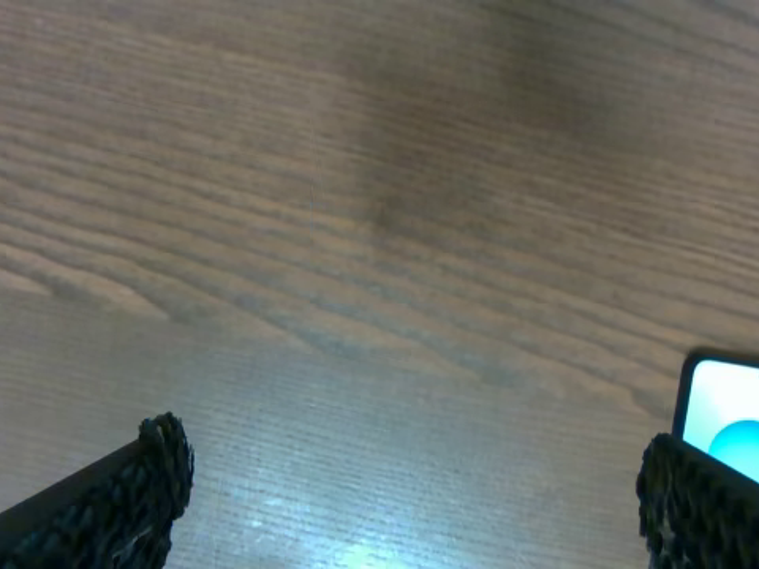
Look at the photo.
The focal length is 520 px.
required lateral move for the phone at pixel (x=753, y=408): right
the phone at pixel (x=753, y=408) offset from the jaw tips along pointing direction: 0.138 metres
